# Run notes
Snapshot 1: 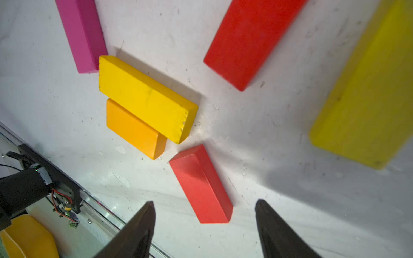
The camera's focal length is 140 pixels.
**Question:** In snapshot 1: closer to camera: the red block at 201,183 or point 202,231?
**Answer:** The red block at 201,183, it seems.

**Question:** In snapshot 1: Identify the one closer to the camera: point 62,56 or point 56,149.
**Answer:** Point 62,56 is nearer the lens.

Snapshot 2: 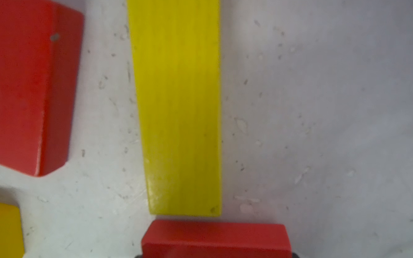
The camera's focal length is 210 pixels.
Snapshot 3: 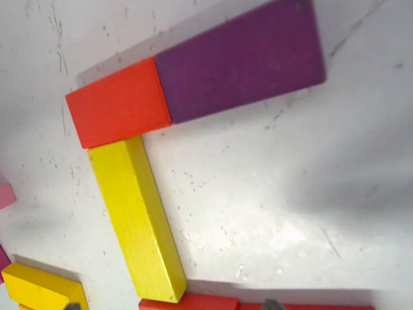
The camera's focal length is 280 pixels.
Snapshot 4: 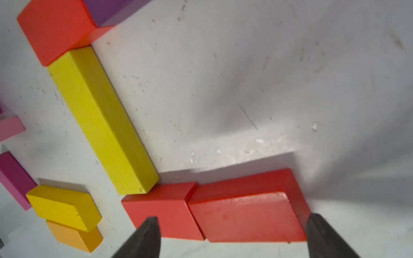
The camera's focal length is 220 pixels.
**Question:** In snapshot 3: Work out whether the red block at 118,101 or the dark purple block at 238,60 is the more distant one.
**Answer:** Probably the red block.

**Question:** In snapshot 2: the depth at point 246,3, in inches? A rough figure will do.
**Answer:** 3 in or so.

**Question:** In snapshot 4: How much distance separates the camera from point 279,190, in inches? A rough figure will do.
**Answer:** I'd say 4 in.

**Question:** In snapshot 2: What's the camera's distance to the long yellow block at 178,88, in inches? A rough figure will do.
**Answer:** Approximately 3 in.

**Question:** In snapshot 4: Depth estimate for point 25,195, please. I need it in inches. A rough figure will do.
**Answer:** Somewhere near 11 in.

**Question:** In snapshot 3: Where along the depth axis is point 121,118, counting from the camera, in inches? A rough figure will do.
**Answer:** The depth is 5 in.

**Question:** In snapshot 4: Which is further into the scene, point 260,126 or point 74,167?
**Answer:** I'd go with point 74,167.

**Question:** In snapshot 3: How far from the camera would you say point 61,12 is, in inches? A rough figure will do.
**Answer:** It's roughly 6 in from the lens.

